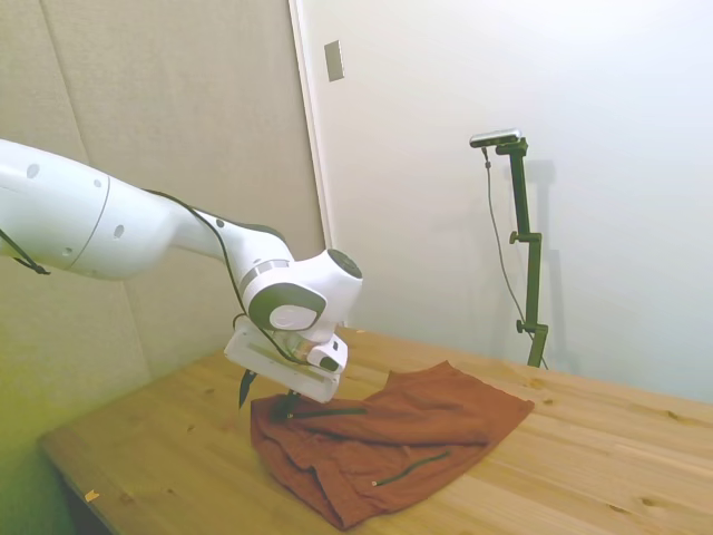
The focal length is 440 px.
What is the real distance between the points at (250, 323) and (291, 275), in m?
0.162
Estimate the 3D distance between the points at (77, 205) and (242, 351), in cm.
37.7
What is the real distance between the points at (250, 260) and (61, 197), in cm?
26.3
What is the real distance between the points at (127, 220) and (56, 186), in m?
0.066
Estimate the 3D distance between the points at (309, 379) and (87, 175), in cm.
45.8
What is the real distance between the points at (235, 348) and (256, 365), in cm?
4.6
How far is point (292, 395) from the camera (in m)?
0.770
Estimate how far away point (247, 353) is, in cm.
73.1
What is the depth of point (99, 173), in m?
0.453
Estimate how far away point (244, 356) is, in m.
0.733
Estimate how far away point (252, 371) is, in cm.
75.4
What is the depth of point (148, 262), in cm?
48.2
